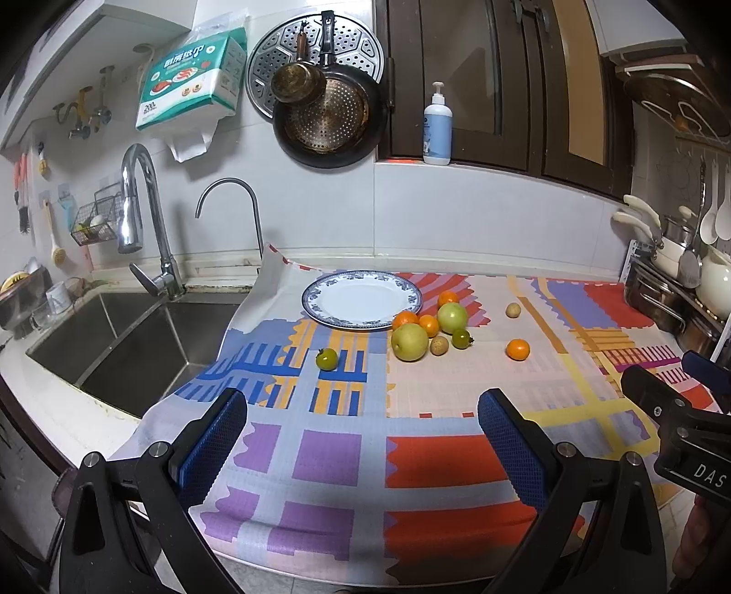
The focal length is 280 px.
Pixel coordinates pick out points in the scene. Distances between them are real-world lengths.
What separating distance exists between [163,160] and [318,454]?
74.2 centimetres

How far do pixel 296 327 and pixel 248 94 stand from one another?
0.502 meters

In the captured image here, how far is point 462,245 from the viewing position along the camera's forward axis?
583 millimetres

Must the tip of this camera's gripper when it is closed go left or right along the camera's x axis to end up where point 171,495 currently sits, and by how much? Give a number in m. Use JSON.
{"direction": "left", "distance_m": 0.046}

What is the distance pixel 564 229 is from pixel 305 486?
714mm

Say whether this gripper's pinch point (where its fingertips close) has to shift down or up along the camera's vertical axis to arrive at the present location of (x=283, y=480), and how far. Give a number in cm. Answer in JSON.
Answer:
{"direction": "down", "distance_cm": 12.5}

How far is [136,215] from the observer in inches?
12.90

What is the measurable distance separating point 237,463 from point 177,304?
1.602ft

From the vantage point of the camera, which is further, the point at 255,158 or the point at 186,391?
the point at 255,158

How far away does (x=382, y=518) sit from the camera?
0.189 metres

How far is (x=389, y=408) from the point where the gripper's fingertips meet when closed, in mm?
192

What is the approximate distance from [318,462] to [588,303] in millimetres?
657

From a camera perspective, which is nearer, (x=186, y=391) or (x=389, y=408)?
(x=389, y=408)

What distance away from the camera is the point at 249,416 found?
0.944 feet

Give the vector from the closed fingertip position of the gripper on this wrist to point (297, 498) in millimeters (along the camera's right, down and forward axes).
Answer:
(-58, 133, 75)

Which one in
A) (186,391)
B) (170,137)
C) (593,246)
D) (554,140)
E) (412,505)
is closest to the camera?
(412,505)

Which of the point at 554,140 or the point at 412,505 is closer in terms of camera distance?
the point at 412,505

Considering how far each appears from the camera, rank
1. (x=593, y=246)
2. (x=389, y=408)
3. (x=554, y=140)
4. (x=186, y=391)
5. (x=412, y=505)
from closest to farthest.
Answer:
1. (x=412, y=505)
2. (x=389, y=408)
3. (x=186, y=391)
4. (x=554, y=140)
5. (x=593, y=246)

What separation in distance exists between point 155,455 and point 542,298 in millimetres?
663

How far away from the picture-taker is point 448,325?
1.328 ft

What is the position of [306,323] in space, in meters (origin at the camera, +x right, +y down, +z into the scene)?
(-0.092, 0.022, 0.457)

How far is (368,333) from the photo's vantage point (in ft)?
1.413

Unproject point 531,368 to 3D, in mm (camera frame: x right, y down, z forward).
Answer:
(242, 84, 345)

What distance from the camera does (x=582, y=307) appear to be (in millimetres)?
494

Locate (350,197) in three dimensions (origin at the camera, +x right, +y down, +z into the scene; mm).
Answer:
(-25, -235, 550)

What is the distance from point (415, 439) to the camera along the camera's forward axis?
10.40 inches

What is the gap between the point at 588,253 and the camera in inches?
21.52
